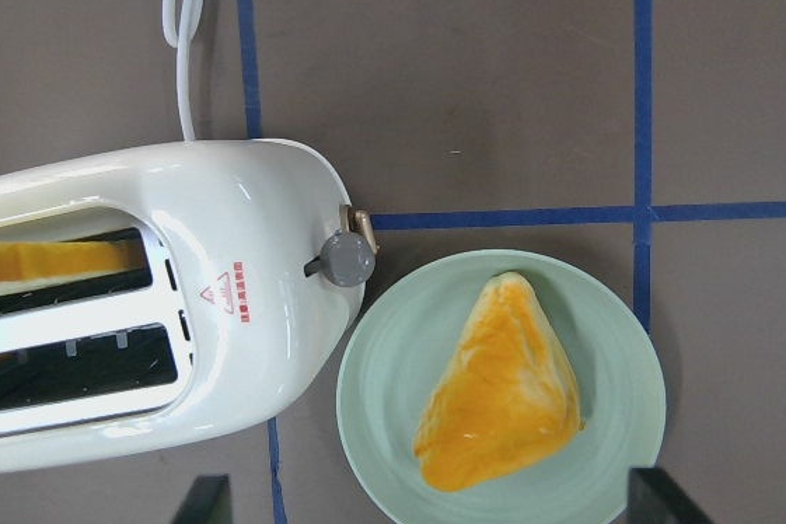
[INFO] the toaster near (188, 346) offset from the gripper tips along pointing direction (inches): 4.4
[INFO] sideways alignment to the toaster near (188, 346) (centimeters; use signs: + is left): 9.1
